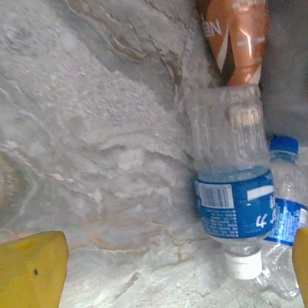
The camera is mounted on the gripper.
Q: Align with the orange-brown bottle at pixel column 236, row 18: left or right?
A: Right.
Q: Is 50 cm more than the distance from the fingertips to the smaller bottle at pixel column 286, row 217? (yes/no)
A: Yes.
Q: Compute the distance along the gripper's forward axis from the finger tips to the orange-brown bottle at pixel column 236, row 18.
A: 19.5 cm.
